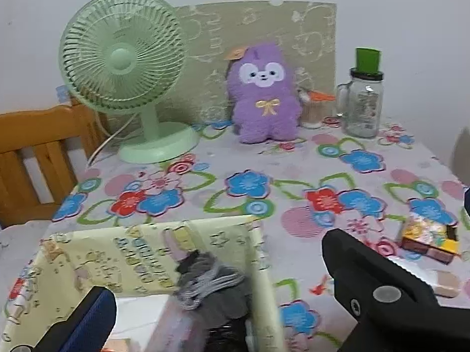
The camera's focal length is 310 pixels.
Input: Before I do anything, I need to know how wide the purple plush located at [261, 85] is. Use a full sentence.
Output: The breadth of the purple plush located at [261, 85] is about 13.2 cm.
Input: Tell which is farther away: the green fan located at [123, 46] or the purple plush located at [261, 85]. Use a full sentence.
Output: Between the green fan located at [123, 46] and the purple plush located at [261, 85], the one lying at greater depth is the purple plush.
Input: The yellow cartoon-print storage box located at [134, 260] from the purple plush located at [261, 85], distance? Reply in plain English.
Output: Straight-line distance, the yellow cartoon-print storage box located at [134, 260] to the purple plush located at [261, 85]: 44.5 cm.
